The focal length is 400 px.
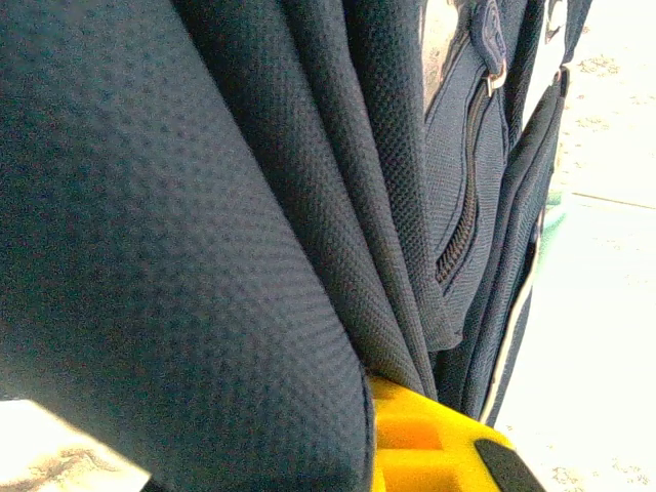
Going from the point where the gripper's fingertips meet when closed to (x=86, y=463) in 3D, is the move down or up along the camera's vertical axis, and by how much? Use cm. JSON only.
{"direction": "down", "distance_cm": 4.9}

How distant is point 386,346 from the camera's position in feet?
0.280

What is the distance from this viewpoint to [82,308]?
0.136 feet

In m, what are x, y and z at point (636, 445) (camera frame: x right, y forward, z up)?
(0.463, 0.595, -0.297)

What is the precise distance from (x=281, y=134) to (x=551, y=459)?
74.0cm

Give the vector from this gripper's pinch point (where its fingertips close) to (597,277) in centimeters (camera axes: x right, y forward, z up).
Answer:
(47.5, 60.7, -2.0)

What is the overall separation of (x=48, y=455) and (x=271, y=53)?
15.9cm

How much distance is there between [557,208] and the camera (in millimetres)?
525

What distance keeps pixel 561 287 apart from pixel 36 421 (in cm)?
77.0

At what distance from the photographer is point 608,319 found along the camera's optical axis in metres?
0.670

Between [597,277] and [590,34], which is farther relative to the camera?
[597,277]

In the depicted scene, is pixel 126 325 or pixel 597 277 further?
pixel 597 277

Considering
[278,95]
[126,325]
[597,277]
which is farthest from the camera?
[597,277]

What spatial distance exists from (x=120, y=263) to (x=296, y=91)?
39 millimetres

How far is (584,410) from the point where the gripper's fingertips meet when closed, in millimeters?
704

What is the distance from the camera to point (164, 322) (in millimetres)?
44

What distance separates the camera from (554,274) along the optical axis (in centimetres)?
71.8

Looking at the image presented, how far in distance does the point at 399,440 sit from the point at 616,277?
0.795 m

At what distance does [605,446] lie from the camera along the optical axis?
1.974 ft

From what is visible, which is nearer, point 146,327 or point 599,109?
point 146,327

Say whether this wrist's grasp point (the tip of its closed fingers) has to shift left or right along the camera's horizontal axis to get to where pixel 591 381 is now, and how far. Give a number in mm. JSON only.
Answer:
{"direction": "right", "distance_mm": 425}

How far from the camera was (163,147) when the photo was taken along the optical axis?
0.043 meters

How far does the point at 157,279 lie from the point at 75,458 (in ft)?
0.495

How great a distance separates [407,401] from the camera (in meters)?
0.075

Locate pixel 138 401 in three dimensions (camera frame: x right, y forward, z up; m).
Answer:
(-0.022, 0.046, -0.018)

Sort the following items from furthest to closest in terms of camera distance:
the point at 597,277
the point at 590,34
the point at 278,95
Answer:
the point at 597,277, the point at 590,34, the point at 278,95

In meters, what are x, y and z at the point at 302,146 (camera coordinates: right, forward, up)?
(-0.004, 0.067, 0.017)
